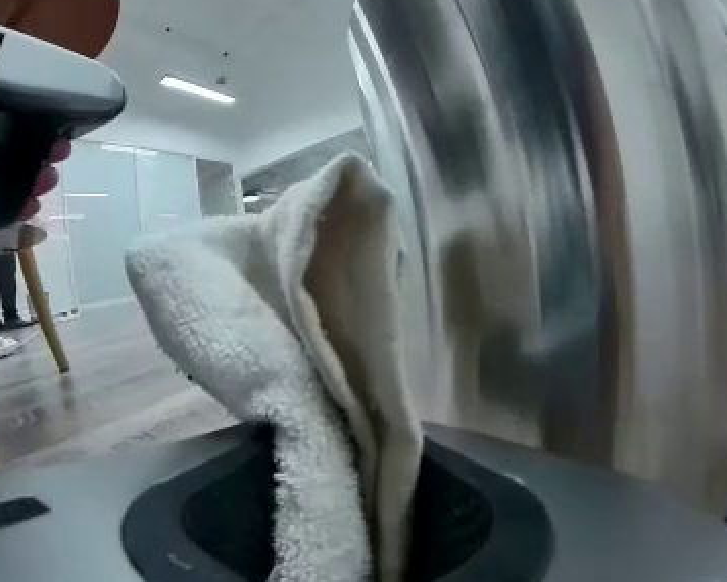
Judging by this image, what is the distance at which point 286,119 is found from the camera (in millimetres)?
4954

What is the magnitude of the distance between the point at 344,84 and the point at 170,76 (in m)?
2.680

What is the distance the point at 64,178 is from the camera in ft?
9.280

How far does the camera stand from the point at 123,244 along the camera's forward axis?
11.947 feet

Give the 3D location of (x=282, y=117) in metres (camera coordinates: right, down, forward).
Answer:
(-1.440, -3.159, 4.967)

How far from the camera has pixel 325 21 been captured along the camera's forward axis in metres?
3.487

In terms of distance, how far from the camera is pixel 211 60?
12.203 feet

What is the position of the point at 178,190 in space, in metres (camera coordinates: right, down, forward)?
(-3.074, -1.645, 4.438)

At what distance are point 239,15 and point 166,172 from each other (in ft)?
8.807

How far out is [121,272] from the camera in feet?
11.864

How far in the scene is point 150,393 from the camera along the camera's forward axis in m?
0.388

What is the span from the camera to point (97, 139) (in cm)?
313.9

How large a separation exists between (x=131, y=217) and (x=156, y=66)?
237.7 centimetres

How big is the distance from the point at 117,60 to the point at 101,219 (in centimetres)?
236.0

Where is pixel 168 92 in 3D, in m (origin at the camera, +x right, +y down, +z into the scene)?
(-3.197, -3.257, 3.907)

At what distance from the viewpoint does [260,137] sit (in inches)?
208.34

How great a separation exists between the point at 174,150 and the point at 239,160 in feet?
5.081

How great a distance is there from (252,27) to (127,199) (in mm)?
3126
